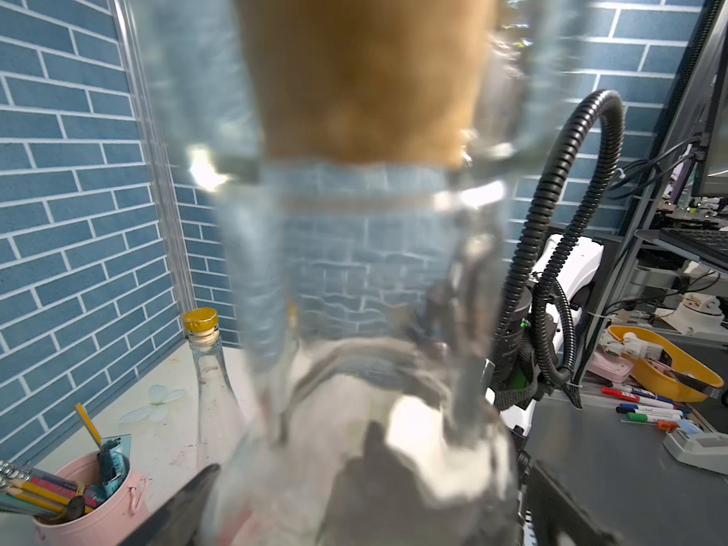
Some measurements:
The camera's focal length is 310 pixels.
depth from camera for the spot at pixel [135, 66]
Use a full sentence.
The image puts the spot at pixel [135, 66] at a depth of 63.9 cm.
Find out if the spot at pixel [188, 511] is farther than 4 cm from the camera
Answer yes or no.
yes
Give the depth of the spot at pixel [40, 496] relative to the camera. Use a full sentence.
Relative to the camera, the spot at pixel [40, 496] sits at a depth of 32.7 cm.
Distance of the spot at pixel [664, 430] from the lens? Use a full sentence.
The z-distance from the camera to the spot at pixel [664, 430] is 62.4 cm.
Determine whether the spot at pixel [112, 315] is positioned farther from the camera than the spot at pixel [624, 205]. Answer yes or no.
yes
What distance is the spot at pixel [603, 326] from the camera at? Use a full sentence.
The camera is separated from the spot at pixel [603, 326] by 64.6 cm.
